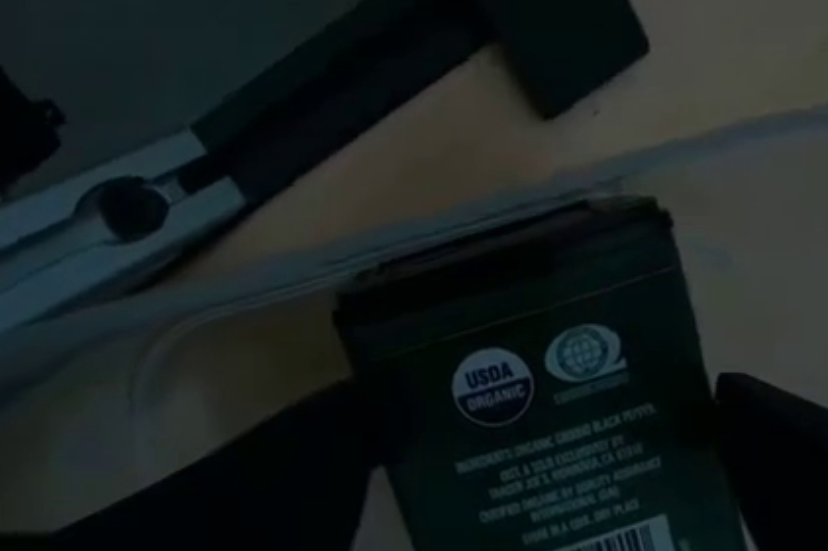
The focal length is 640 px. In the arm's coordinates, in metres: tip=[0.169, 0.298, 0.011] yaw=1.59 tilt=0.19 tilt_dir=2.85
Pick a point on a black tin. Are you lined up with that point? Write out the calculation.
Black tin: at (546, 446)
Where the gripper would land: (556, 398)
Gap right in the image ≈ -0.003 m
Gap up in the image ≈ -0.003 m
Image right, in the arm's axes = (cos(yaw), sin(yaw)) = (cos(1.59), sin(1.59)) = (-0.019, 1.000)
Image up, in the arm's axes = (-sin(yaw), cos(yaw)) = (-1.000, -0.019)
Move = gap right × image right + gap up × image up = -0.003 × (-0.019, 1.000) + (-0.003) × (-1.000, -0.019) = (0.003, -0.003) m
New position = tip + move = (0.169, 0.298) + (0.003, -0.003) = (0.172, 0.295) m
Distance to move = √(0.003² + (-0.003)²) = 0.004 m
Lined up (within 0.02 m)? 0.004 < 0.02, so yes
